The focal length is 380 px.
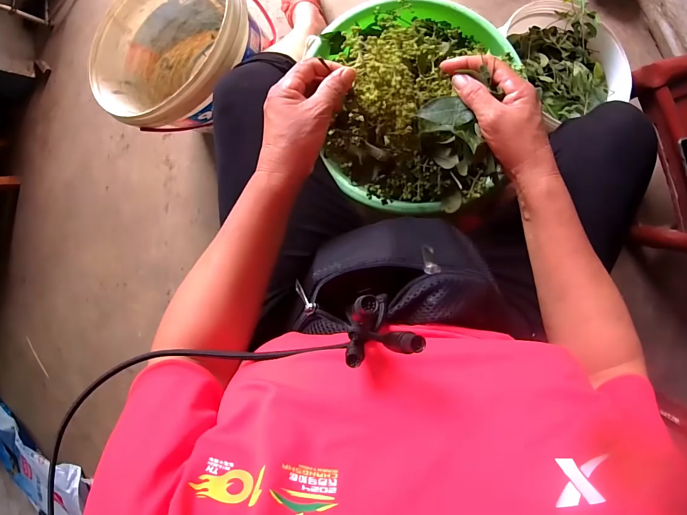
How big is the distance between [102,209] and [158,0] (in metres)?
0.588

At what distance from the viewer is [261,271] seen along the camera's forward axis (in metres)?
0.338

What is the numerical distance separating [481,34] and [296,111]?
0.363m

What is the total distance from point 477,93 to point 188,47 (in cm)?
73.2

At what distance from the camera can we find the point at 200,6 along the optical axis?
62.3 centimetres

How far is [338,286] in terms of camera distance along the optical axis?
32.7cm

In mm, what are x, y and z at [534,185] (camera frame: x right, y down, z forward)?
(169, -65, 301)

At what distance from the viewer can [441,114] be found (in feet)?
1.078

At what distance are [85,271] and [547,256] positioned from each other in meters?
1.119

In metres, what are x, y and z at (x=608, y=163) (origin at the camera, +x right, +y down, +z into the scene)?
(0.275, -0.101, 0.314)

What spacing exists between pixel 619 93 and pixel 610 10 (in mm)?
432

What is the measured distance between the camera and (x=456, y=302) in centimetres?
28.4

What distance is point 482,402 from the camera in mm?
202

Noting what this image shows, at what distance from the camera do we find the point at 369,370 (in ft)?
0.754

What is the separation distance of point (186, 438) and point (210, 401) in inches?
1.74

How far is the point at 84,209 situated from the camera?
88.8 cm

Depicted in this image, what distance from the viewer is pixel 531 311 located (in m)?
0.356

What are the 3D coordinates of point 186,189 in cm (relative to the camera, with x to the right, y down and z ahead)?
(-40.2, -17.3, 89.4)
